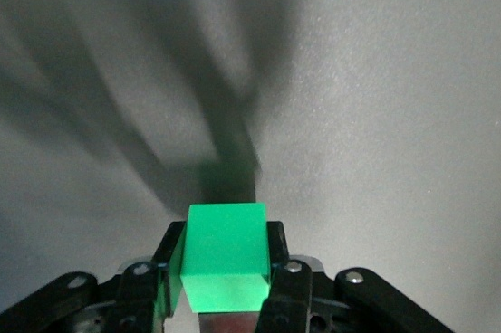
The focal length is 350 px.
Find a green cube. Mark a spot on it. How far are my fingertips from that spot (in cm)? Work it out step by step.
Where the fingertips would meet: at (227, 256), depth ≈ 16.4 cm
Green cube: at (225, 260), depth ≈ 13.8 cm
Forward = object depth - fingertip depth = 13.8 - 16.4 = -2.6 cm
Right of the fingertips ≈ 0.1 cm
Down from the fingertips ≈ -0.9 cm
Straight-line distance = sqrt(forward^2 + right^2 + down^2) = sqrt((-2.6)^2 + 0.1^2 + (-0.9)^2) = 2.8 cm
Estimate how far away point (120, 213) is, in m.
0.174
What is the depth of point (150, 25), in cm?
11.7
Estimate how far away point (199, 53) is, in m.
0.124
